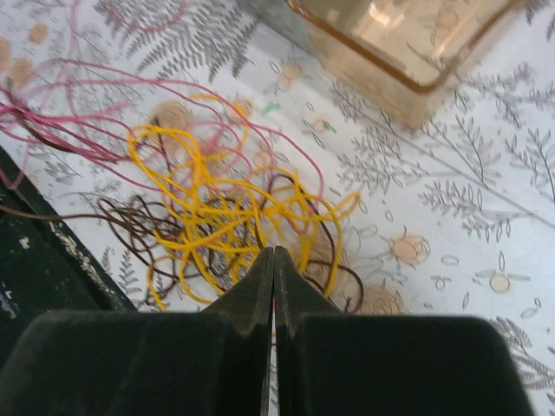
Input: The spot at (401,34) is how far from the camera, in mm? Format: JSON
Output: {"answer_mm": 201}
Input: Quick one: depth of the spot at (32,29), in mm? Format: JSON
Output: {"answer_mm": 305}
Input: distance from camera to the spot at (316,76), in mm? Format: JSON
Output: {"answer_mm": 216}
Input: The spot at (151,295) — depth, in mm? Format: JSON
Output: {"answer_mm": 240}
Input: The spot at (164,91) — depth, in mm? Format: JSON
Output: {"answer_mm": 252}
